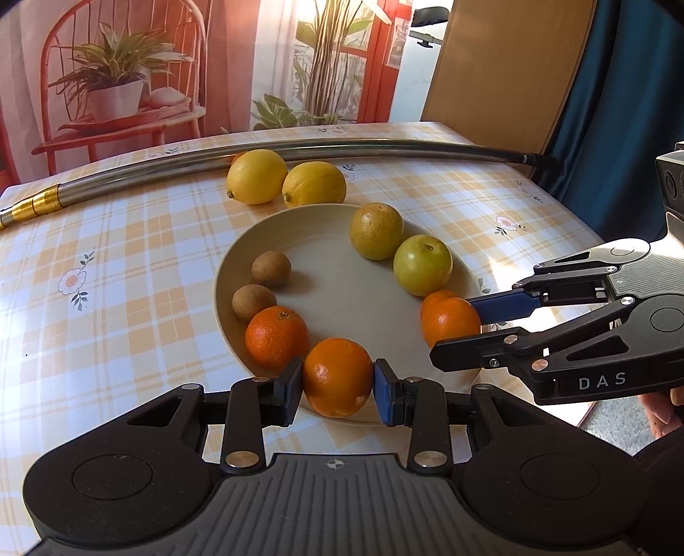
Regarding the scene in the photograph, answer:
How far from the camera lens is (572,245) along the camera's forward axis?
0.38 meters

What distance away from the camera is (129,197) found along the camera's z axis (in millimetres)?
295

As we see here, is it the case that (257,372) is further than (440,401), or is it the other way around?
(257,372)

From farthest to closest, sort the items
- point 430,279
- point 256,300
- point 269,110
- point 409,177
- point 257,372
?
point 269,110 → point 409,177 → point 430,279 → point 256,300 → point 257,372

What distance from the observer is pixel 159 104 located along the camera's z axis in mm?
563

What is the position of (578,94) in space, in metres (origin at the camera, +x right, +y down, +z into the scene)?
(0.548, -0.440, 0.463)

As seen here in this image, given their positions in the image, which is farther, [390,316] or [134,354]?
[390,316]

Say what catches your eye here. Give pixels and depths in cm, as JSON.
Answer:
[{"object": "plate", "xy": [342, 274], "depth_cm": 25.6}]

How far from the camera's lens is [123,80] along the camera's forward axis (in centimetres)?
47.2

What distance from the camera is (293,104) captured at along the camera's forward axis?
0.70 meters

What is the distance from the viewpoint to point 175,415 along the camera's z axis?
0.07 m

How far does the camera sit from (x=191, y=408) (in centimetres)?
7.9

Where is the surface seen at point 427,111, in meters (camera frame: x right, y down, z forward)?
(0.224, -0.436, 0.677)

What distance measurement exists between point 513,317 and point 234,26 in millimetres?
749

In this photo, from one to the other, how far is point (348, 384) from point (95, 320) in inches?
7.75

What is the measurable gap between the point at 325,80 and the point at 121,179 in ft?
1.94

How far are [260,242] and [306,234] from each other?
4.5cm

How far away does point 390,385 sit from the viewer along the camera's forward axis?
11.3cm
